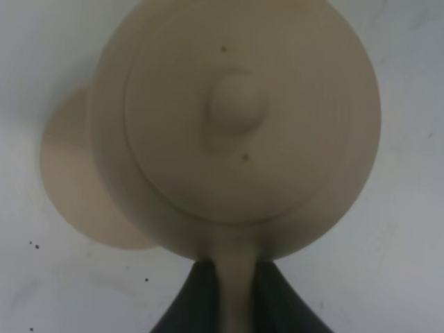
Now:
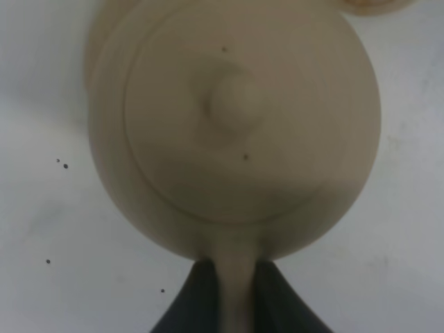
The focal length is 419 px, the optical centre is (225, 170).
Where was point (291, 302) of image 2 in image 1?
on the gripper
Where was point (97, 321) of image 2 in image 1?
out of view
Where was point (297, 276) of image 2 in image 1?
hidden
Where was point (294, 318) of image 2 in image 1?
on the gripper
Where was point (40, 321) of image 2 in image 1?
out of view
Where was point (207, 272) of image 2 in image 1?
on the gripper
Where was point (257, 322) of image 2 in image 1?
on the gripper
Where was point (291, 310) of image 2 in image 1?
on the gripper
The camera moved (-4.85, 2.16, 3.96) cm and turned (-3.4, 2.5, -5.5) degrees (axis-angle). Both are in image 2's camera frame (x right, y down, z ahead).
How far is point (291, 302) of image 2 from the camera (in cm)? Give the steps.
Same point in image 1: it moves with the camera, so can't triangulate
Depth by eye ≈ 9.4 cm
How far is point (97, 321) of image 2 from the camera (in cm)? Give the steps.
Same point in image 1: out of view, so can't triangulate
Depth by eye ≈ 32.0 cm
